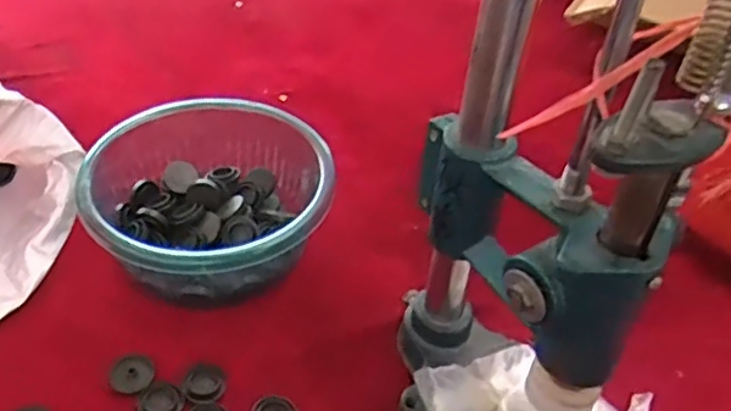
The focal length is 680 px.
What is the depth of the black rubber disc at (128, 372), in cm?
51.5
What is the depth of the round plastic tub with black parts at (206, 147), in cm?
59.9
